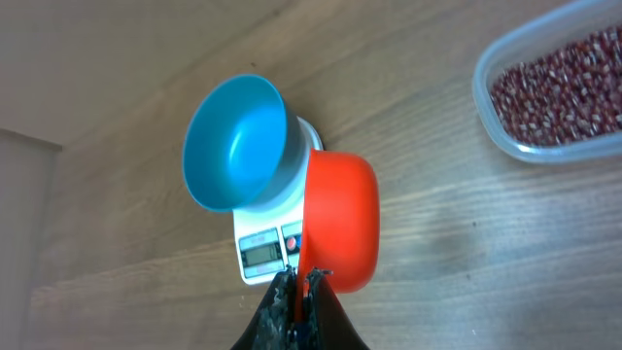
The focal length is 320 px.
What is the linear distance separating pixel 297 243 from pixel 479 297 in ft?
0.656

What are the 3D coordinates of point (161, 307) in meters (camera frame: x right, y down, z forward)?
(-0.242, 0.222, 0.518)

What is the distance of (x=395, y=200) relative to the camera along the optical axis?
1.173 feet

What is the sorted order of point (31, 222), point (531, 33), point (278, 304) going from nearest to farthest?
point (278, 304) < point (531, 33) < point (31, 222)

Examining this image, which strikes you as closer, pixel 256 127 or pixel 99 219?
pixel 256 127

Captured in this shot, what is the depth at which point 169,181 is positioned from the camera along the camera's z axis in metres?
0.589

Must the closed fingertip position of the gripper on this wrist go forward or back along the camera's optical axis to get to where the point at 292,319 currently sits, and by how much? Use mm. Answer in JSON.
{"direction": "back", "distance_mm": 27}

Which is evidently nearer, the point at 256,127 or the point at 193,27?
the point at 256,127

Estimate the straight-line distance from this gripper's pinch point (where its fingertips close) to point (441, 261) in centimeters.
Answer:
26.6

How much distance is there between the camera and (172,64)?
636 mm

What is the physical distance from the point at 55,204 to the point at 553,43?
1.064m

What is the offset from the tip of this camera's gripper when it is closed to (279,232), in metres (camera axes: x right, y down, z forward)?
(-0.037, 0.041, 0.309)

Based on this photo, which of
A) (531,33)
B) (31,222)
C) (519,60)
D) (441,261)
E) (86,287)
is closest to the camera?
(531,33)

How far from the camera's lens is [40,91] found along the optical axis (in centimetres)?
66.4

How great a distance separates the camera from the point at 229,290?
0.451 m

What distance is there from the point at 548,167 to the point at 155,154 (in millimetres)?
638

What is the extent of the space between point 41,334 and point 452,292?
0.880 metres

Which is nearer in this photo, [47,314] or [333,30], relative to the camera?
[333,30]

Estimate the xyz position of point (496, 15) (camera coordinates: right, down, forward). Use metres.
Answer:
(0.209, -0.176, 0.347)

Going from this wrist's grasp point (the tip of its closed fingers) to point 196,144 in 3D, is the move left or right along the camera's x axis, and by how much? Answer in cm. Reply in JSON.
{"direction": "left", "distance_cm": 15.0}

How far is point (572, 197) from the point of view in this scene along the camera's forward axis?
27.5cm

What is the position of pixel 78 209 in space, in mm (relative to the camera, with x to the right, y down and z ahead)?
(-556, 87, 756)

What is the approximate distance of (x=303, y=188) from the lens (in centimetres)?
38.7

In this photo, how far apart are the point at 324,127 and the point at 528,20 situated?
25.4 centimetres

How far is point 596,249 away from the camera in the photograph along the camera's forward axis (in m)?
0.259

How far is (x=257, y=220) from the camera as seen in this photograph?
0.425 meters

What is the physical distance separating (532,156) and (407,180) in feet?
0.433
